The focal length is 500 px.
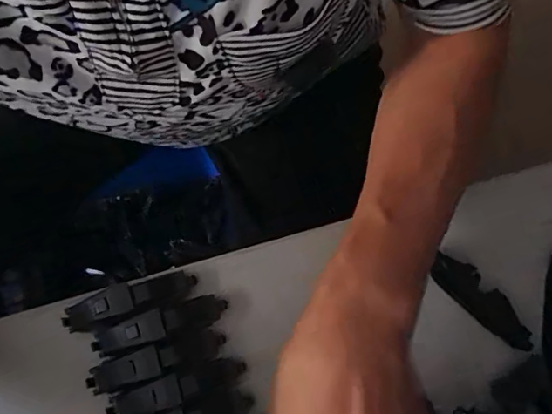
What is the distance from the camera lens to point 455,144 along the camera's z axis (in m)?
0.270

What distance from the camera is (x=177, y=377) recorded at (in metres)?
0.284

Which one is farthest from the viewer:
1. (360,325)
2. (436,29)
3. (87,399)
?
(87,399)

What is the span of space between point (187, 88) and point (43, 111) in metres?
0.122

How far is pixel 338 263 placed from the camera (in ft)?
0.800

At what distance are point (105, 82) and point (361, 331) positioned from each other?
0.606 feet

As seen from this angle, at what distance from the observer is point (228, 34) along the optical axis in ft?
0.783

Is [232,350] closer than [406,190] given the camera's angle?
No

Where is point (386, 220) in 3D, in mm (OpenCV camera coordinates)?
(56, 7, 250)

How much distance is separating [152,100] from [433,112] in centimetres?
15.7

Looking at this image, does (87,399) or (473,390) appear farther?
(87,399)

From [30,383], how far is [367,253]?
0.248 meters

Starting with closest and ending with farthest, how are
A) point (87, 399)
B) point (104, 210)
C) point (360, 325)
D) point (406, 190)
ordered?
point (360, 325) → point (406, 190) → point (87, 399) → point (104, 210)

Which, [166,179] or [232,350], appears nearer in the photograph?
[232,350]

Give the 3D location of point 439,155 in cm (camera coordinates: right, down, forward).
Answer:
(8.8, -2.8, 27.0)

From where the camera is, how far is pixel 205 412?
0.284 m

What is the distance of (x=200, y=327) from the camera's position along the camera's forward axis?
304mm

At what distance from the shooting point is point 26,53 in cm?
24.4

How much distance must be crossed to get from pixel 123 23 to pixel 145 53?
16 mm

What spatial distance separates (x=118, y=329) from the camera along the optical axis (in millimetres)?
291

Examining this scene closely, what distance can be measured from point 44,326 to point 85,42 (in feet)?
0.705

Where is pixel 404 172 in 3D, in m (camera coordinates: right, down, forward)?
(0.068, -0.018, 0.264)

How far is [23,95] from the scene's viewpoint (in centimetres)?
26.9
